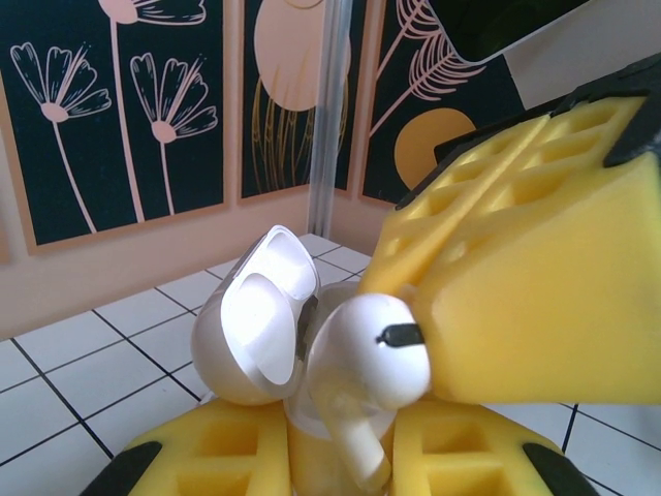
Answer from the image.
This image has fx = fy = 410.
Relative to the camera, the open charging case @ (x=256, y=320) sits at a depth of 8 centimetres.
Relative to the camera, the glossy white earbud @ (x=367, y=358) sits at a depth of 5 centimetres.
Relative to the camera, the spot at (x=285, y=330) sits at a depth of 8 centimetres.
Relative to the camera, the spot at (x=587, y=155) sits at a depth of 6 centimetres.
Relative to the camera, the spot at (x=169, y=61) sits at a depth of 59 centimetres.
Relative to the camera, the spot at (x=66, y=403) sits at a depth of 44 centimetres.
